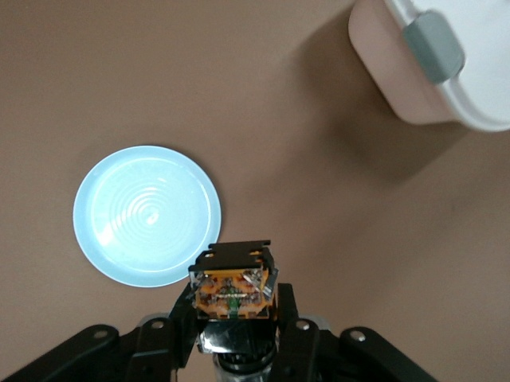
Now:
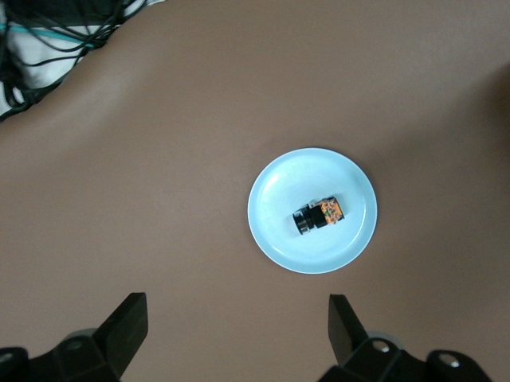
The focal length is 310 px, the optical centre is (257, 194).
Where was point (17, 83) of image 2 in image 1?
out of view
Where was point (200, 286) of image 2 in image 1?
[39, 337]
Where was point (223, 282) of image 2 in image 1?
[69, 324]
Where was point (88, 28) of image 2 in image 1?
out of view
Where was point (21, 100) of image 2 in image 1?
out of view
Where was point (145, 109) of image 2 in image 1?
out of view
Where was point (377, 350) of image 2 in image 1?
on the gripper
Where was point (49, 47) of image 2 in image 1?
out of view
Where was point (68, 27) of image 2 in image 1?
out of view
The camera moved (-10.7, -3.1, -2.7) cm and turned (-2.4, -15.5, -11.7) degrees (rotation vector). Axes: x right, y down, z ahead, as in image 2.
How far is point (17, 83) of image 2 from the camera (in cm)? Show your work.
In image 1: out of view, so can't triangulate
Depth ≈ 50.6 cm
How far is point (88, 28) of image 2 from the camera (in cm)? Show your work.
In image 1: out of view, so can't triangulate
Depth ≈ 48.0 cm
